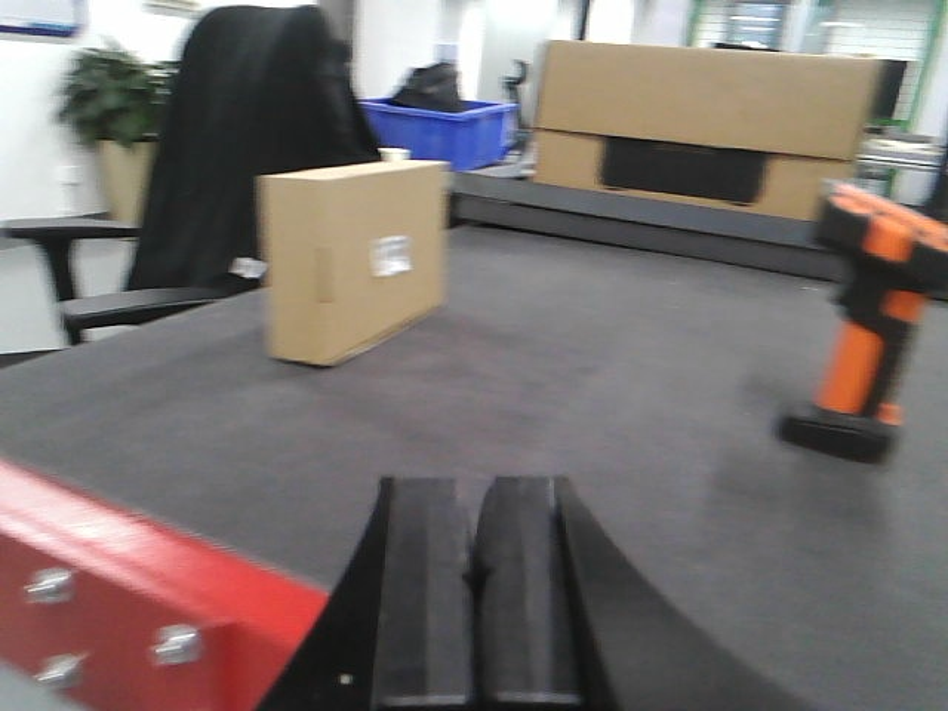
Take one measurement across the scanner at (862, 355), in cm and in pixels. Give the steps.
True span ~ 17.8 cm
Endpoints: (843, 457), (891, 201)
Span in pixels = sqrt((891 - 843)**2 + (457 - 201)**2) = 260 px
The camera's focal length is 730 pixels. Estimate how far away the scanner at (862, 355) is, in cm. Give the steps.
Distance = focal length * true span / span in pixels = 730 * 17.8 / 260 = 50.0 cm
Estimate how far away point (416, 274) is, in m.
0.717
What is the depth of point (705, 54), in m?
1.156
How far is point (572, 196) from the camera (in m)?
1.134
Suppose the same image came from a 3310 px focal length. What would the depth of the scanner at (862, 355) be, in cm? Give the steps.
Distance = focal length * true span / span in pixels = 3310 * 17.8 / 260 = 226.6 cm
